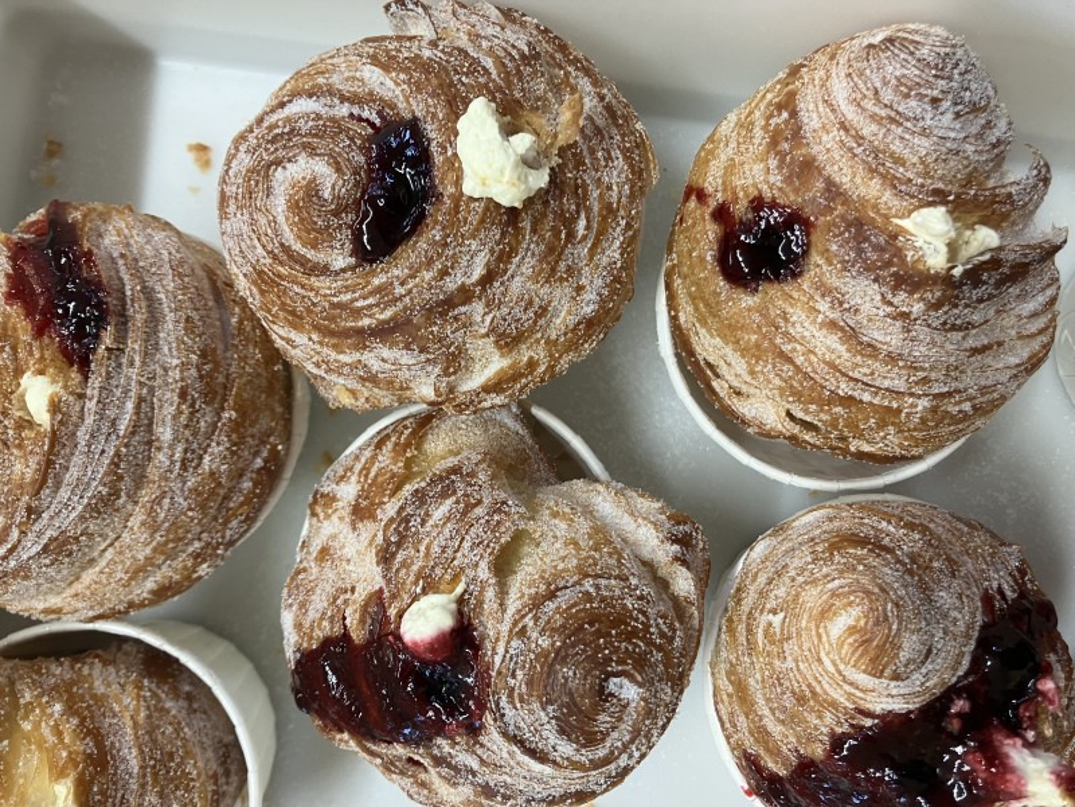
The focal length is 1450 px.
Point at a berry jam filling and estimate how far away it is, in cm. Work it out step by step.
Pixel: (391, 686)
Edge pixels: (292, 677), (484, 694)
Size in pixels = √((484 - 292)² + (694 - 677)²) = 193 px
True size ≈ 4.2 cm
Depth = focal length · true size / size in pixels = 1450 · 4.2 / 193 = 31.6 cm
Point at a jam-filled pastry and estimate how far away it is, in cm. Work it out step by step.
Pixel: (863, 250)
Edge pixels: (827, 448), (907, 24)
Size in pixels = √((907 - 827)² + (448 - 24)²) = 431 px
True size ≈ 9.2 cm
Depth = focal length · true size / size in pixels = 1450 · 9.2 / 431 = 31.0 cm
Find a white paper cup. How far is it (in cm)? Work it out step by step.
Pixel: (778, 449)
Edge pixels: (657, 344), (878, 487)
Size in pixels = √((878 - 657)² + (487 - 344)²) = 263 px
True size ≈ 6.5 cm
Depth = focal length · true size / size in pixels = 1450 · 6.5 / 263 = 35.8 cm
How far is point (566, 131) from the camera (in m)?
0.305
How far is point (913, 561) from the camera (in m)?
0.325
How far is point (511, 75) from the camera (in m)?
0.311
